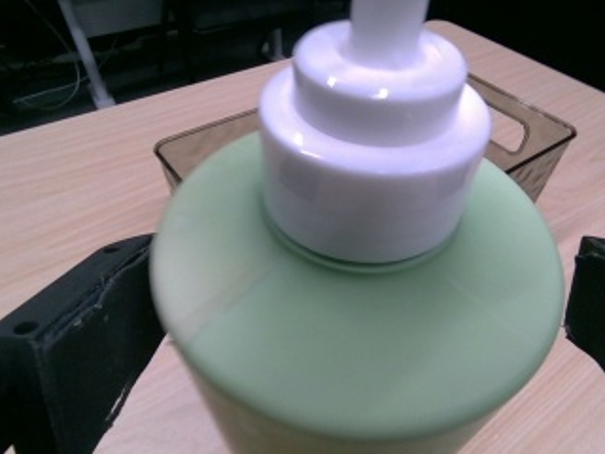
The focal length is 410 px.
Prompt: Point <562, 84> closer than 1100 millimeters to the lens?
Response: Yes

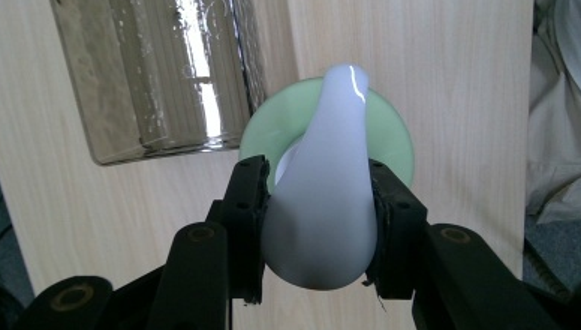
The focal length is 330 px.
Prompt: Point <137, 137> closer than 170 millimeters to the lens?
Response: No

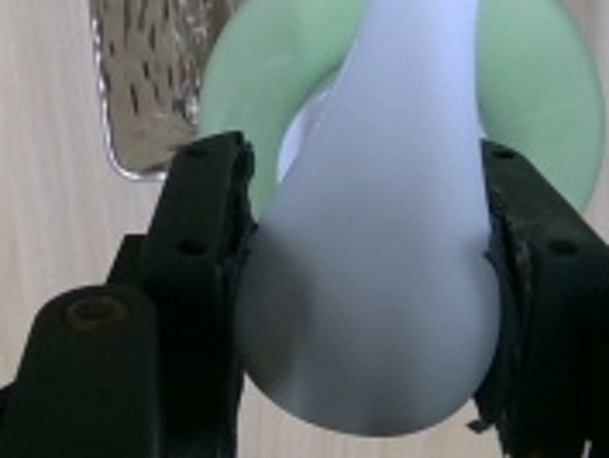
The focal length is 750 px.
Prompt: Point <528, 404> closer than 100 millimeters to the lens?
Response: Yes

